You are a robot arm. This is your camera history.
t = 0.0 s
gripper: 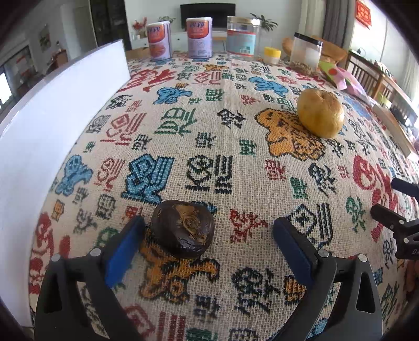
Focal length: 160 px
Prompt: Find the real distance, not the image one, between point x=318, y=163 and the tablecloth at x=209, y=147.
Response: 11.9 cm

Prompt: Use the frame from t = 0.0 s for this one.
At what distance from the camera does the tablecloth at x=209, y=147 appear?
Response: 15.6 cm

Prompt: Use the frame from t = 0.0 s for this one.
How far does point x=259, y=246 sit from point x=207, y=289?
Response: 4.7 cm

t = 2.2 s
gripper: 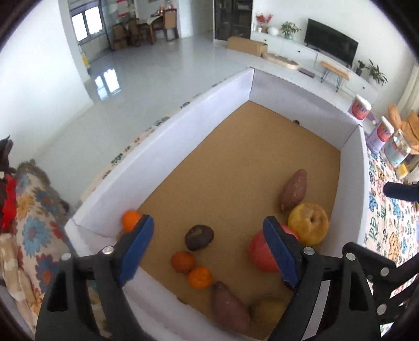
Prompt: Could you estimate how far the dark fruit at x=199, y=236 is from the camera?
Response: 18.9 cm

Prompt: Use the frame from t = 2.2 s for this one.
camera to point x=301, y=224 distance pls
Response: 17.5 cm

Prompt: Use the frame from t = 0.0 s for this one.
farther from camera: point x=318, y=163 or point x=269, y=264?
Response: Point x=318, y=163

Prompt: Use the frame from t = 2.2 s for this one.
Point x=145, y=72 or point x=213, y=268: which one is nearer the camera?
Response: Point x=213, y=268

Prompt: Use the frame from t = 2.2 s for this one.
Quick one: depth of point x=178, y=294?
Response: 17.2 cm

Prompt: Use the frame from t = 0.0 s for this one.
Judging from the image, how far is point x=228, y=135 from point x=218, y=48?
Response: 256.8 cm

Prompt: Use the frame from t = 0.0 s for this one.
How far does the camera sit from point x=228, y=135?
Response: 16.5 cm

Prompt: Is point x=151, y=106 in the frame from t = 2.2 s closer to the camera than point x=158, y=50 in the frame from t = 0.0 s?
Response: No

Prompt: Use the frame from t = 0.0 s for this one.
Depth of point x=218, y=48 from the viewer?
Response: 191.8 cm

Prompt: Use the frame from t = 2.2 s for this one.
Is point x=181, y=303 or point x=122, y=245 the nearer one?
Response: Point x=122, y=245

